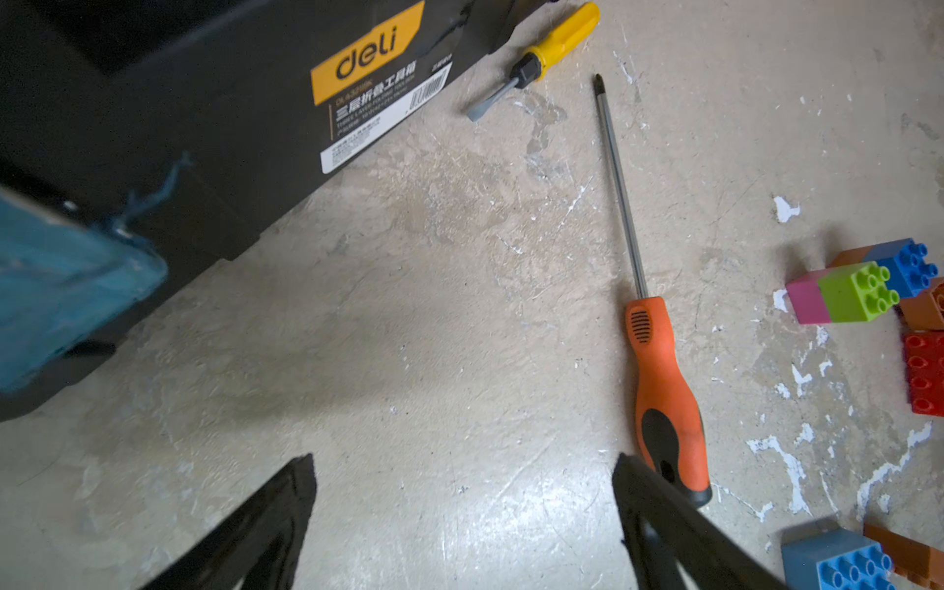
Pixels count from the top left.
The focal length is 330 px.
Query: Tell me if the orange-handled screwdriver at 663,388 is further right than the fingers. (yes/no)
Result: yes
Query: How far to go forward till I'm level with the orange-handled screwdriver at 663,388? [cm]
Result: 8.0 cm
